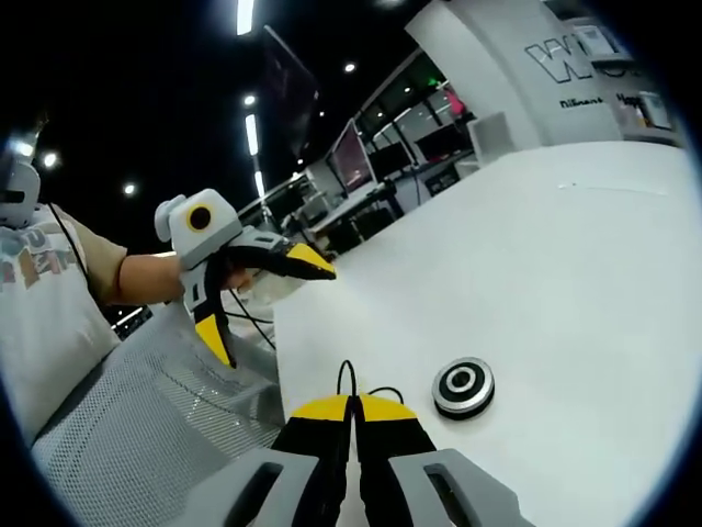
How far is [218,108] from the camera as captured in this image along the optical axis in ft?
5.673

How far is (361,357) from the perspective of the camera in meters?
0.235

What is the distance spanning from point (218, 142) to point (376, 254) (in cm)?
316.2

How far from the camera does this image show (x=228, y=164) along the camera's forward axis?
9.754ft

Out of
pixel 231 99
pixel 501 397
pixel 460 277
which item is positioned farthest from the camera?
pixel 231 99

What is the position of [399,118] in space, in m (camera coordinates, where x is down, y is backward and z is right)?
(-2.699, -3.162, 0.767)

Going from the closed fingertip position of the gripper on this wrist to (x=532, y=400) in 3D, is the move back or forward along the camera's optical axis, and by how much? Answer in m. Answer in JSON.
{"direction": "back", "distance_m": 0.027}

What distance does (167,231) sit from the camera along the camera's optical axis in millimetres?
190

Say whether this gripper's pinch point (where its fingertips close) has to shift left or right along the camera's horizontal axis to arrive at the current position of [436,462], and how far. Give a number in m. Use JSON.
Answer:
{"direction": "right", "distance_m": 0.019}

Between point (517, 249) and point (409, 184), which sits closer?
point (517, 249)

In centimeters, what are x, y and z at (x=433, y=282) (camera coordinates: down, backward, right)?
(0.5, -28.2, 10.1)

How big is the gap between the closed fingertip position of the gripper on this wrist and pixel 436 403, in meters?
0.056

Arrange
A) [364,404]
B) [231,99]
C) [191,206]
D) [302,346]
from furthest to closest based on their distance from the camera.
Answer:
1. [231,99]
2. [302,346]
3. [191,206]
4. [364,404]

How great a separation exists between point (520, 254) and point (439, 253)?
0.453ft

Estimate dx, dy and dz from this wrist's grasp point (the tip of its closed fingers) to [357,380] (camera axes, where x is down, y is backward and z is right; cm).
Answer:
(3.5, -8.1, -0.1)

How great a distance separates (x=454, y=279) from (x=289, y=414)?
24.4 centimetres

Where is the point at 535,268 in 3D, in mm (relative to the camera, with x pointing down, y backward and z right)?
(-11, -190, 192)

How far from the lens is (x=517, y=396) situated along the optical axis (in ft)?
0.353

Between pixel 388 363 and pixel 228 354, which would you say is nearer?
pixel 228 354

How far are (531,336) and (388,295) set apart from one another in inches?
7.96

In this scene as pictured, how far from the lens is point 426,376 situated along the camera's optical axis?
0.558 ft

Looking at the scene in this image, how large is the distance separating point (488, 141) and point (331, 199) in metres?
3.449

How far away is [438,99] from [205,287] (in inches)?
142.40

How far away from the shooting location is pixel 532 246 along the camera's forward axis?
0.724ft

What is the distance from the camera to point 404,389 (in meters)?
0.170

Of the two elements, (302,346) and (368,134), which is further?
(368,134)

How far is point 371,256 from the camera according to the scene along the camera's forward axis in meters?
0.505
